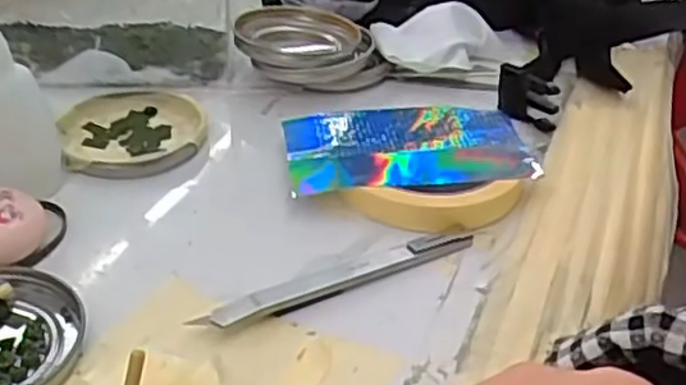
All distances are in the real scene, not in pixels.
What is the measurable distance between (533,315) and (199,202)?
16.8 centimetres

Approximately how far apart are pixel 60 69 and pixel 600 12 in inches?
13.66

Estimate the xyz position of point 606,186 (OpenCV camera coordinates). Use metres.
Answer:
(0.133, -0.003, 0.417)

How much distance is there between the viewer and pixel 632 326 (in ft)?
0.766

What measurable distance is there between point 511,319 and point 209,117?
21.5 cm

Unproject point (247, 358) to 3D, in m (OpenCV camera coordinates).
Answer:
(-0.037, 0.064, 0.317)

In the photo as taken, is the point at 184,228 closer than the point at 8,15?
Yes

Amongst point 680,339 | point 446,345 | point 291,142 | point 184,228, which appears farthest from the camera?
point 291,142

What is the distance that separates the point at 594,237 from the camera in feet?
1.251

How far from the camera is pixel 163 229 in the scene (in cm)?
39.1

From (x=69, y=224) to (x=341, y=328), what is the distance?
146 millimetres

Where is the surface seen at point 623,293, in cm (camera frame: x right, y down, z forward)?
(12.1, 4.4, 35.6)

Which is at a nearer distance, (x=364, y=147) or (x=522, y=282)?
(x=522, y=282)

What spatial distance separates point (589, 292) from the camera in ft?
1.155

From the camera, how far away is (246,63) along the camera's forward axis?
0.513 m

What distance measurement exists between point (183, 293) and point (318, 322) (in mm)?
61

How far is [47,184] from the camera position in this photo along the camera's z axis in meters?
0.402

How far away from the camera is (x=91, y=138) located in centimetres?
45.1

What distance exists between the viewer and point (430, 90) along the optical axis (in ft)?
1.726

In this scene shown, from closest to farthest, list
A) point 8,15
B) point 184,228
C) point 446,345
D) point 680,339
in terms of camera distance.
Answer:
point 680,339, point 446,345, point 184,228, point 8,15

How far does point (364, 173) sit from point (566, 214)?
99 millimetres

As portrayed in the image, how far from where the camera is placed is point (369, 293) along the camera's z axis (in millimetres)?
351

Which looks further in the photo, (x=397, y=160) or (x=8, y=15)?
(x=8, y=15)
